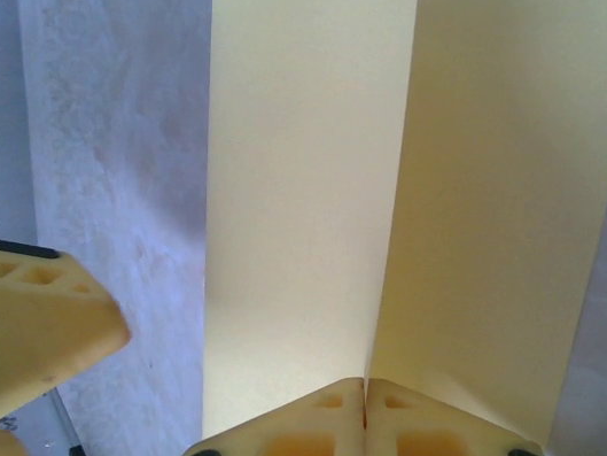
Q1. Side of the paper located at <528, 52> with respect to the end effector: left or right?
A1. It's right for the paper located at <528, 52>.

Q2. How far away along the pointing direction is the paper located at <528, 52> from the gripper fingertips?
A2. 20 mm or so.

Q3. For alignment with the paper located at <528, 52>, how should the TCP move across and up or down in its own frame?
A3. It's 31 mm to the right and 66 mm up in the gripper's frame.

